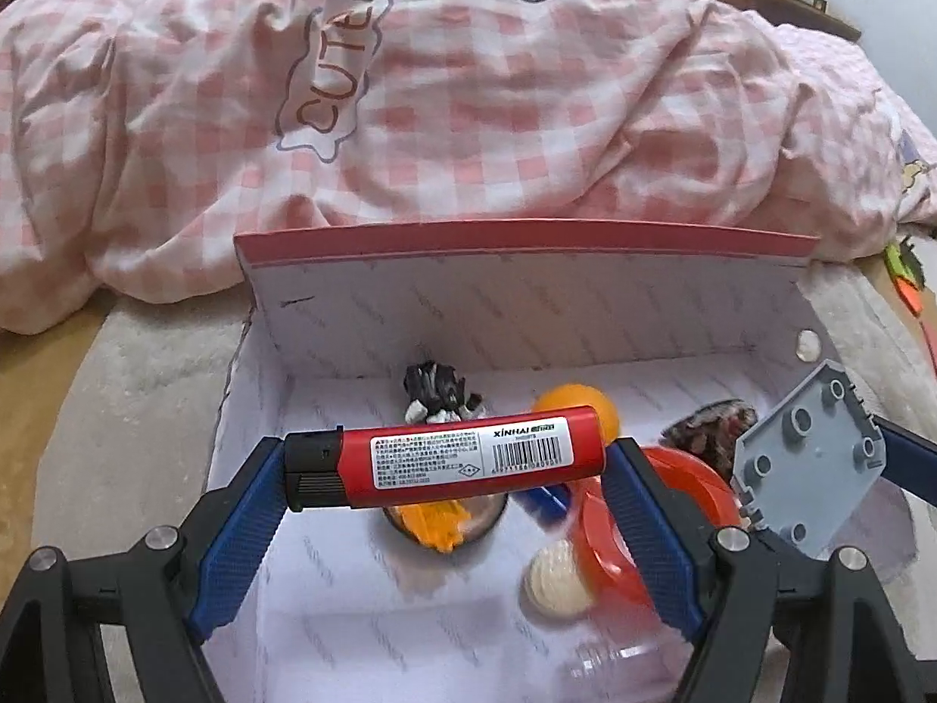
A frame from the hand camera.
Should the red lighter go down or up in the frame in order to reach the open red box near <527, 250>?
Answer:
Up
Can you tell whether the open red box near <527, 250> is farther from the camera or closer to it than the red lighter?
Answer:
Farther
Based on the image, is the red lighter more than 1.4 inches across? Yes or no?
Answer:
No
